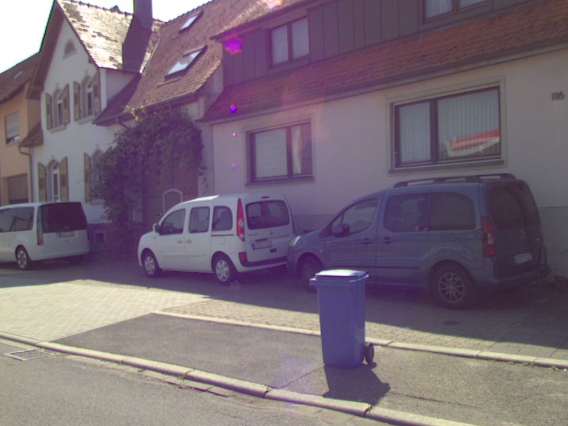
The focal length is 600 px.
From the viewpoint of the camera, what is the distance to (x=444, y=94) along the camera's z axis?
11511mm

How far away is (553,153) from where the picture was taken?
1010 cm

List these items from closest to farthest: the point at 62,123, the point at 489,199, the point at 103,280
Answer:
the point at 489,199, the point at 103,280, the point at 62,123

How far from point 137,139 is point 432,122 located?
9228 millimetres

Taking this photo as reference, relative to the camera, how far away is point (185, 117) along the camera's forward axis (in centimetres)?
1680

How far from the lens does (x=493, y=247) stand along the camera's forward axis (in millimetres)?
8342

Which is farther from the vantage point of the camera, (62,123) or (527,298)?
(62,123)

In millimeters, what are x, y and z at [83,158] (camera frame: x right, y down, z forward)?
(-7369, -1956, 21484)

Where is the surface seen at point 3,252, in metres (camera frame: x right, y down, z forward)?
(-8.77, 1.20, 18.01)

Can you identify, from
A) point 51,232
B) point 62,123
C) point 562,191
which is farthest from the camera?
point 62,123

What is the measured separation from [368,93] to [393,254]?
14.2 ft

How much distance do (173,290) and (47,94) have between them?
1534 cm

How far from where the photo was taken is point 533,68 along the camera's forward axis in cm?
1027

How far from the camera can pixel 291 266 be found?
36.6 ft

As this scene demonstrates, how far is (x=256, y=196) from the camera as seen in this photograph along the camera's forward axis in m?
12.1

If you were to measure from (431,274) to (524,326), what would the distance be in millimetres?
1942

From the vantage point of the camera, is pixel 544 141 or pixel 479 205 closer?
pixel 479 205

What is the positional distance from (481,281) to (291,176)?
21.8ft

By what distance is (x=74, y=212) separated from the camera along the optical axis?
1808 centimetres

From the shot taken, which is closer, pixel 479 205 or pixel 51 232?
pixel 479 205

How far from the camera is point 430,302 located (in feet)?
29.2

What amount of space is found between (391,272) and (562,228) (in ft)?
9.36

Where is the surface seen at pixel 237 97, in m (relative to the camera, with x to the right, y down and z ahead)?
(-1.22, -2.90, 15.46)
